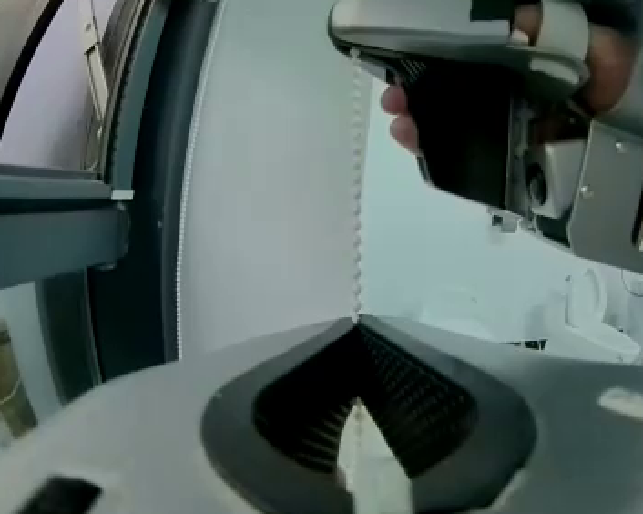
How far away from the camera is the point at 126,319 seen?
342 mm

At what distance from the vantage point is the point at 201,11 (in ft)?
0.790

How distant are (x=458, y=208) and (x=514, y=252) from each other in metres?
0.539

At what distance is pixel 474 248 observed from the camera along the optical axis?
1.724 metres

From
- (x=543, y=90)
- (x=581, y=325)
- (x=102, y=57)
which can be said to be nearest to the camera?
(x=543, y=90)

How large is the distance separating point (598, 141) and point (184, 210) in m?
0.383

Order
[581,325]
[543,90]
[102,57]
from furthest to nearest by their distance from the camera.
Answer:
[581,325], [102,57], [543,90]

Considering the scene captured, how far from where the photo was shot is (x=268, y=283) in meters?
0.335

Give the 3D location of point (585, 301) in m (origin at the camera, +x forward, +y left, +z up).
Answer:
(1.495, -1.828, -0.426)

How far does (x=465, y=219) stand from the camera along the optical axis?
5.556 ft

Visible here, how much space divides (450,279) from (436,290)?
0.124m

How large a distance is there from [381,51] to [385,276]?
177.7 cm

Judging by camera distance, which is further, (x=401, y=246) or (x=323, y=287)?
(x=401, y=246)

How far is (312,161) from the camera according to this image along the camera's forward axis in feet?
0.978

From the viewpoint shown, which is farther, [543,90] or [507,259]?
[507,259]

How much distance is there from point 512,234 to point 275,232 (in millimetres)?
1931

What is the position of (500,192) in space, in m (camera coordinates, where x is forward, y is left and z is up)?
(0.121, -0.091, 0.030)

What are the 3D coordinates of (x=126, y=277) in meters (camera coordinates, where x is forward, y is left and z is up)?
(0.325, 0.250, -0.037)

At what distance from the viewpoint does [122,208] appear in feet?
0.951

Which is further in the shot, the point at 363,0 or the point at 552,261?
the point at 552,261

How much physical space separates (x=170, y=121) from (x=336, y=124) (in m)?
0.197

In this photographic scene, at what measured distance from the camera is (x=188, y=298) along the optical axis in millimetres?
357

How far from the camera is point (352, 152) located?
0.288 m
